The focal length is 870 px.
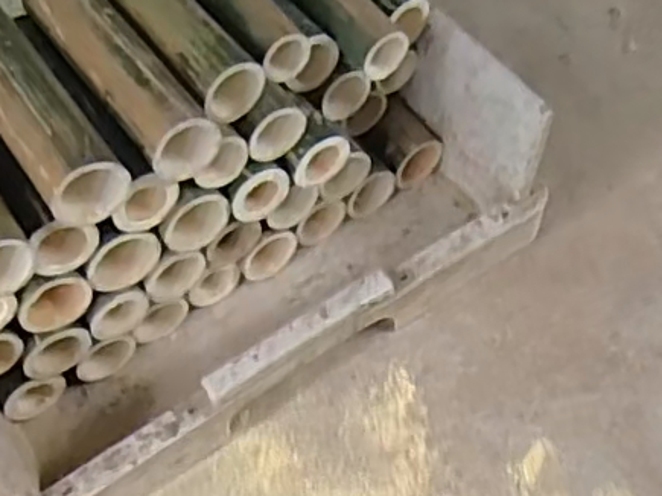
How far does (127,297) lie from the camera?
0.824m

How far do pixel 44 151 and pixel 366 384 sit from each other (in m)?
0.379

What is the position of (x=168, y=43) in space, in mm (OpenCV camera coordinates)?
(-138, -173, 762)

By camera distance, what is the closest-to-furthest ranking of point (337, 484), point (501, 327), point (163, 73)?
1. point (163, 73)
2. point (337, 484)
3. point (501, 327)

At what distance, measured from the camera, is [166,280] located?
846mm

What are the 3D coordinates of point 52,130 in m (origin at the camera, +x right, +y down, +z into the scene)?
(-0.216, -0.091, 0.691)

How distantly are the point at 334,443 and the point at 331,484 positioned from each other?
41mm

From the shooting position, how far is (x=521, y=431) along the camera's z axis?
83.7 centimetres

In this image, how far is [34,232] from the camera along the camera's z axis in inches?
27.72

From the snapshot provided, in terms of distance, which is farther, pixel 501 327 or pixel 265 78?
pixel 501 327

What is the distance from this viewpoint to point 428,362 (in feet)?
2.887

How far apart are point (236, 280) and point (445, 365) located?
0.235m

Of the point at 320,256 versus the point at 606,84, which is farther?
the point at 606,84

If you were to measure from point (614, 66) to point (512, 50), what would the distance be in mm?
129

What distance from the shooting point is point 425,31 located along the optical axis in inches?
35.66

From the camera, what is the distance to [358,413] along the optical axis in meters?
0.854

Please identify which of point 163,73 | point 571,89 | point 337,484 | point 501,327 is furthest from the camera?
point 571,89

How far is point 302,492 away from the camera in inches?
31.93

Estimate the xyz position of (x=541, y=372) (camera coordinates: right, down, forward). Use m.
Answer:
(0.211, 0.125, 0.871)

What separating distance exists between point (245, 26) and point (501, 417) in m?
0.438

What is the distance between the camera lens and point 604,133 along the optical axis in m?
1.053

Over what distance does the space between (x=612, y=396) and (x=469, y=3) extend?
57.2 cm

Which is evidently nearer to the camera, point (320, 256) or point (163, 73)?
point (163, 73)
